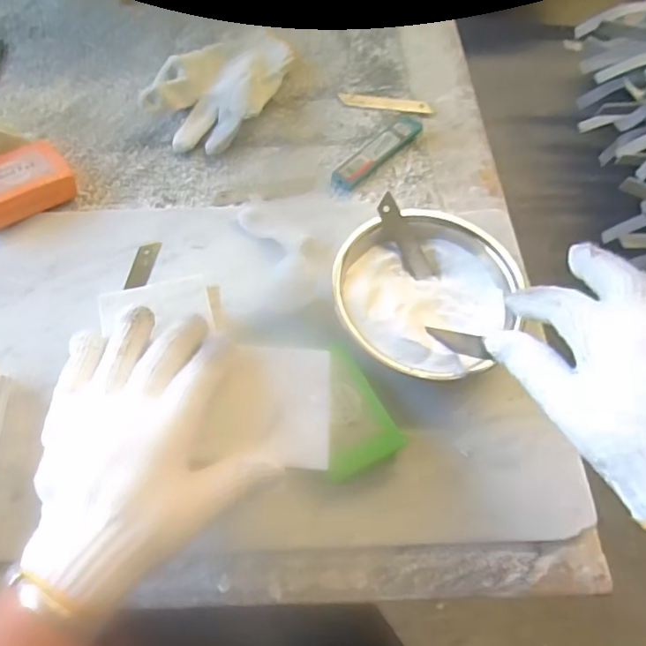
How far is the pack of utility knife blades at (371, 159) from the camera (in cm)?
55.6
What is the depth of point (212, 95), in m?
0.560
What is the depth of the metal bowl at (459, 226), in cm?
46.1
